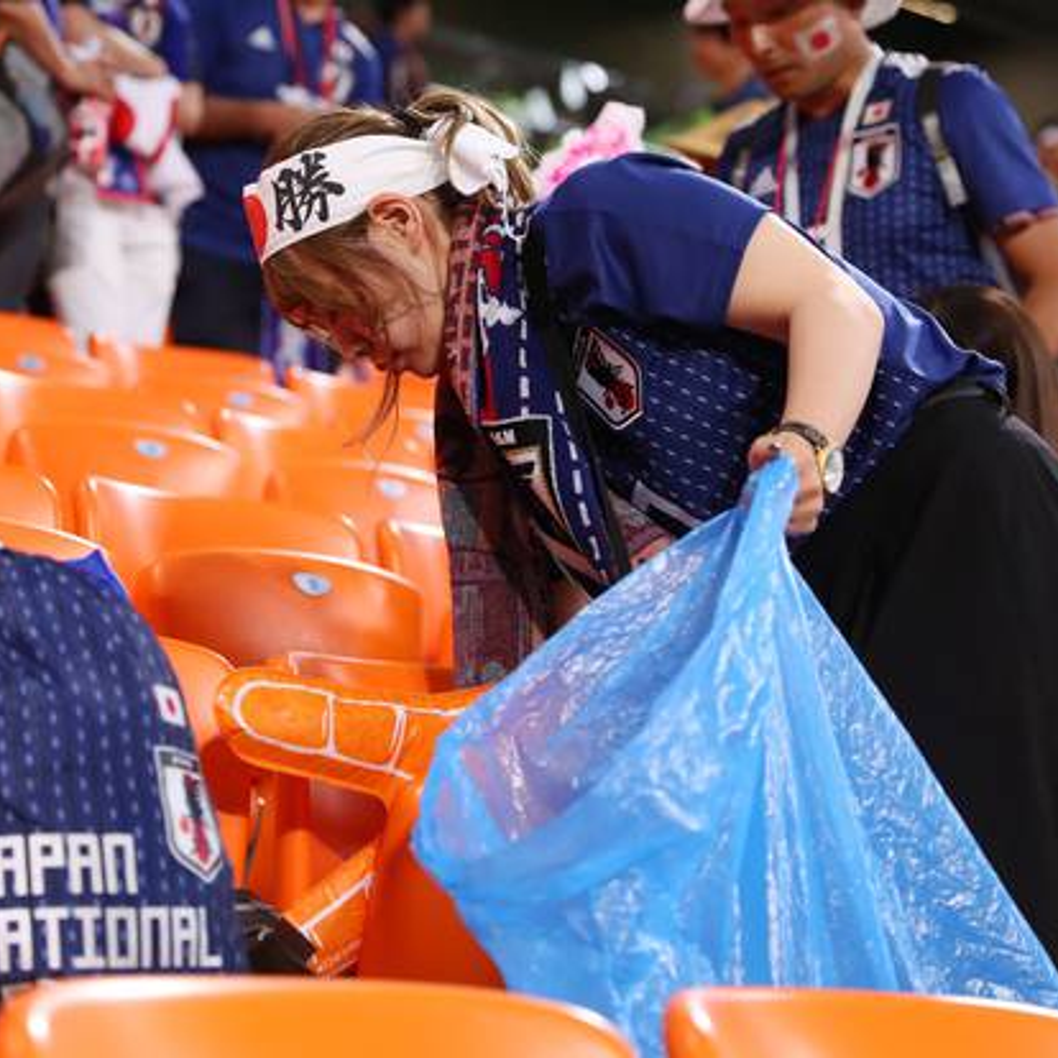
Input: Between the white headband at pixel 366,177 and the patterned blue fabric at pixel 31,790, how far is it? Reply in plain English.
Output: My estimate is 0.69 m.
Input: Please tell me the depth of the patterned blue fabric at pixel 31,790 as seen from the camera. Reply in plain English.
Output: That's 2.19 m.
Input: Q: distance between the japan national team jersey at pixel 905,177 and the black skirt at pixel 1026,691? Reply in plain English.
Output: Approximately 1.16 m.
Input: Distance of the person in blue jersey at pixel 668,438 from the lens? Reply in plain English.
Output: The person in blue jersey at pixel 668,438 sits about 2.65 m away.
